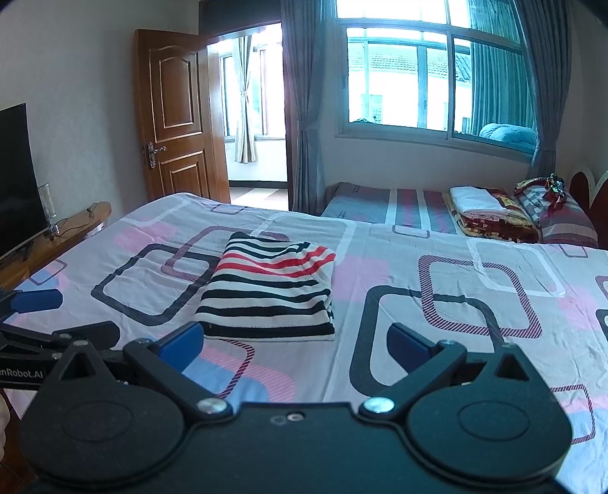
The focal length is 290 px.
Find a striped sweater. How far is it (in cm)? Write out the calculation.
Location: (269, 288)
Edge pixels: (207, 284), (330, 289)
Apparent size = sqrt((330 - 207)**2 + (289 - 284)**2) = 123 px
True size ~ 20.3 cm
Depth = focal length * true size / apparent size = 290 * 20.3 / 123 = 47.9 cm
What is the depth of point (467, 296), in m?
0.498
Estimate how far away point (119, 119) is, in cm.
146.6
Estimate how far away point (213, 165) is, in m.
2.363
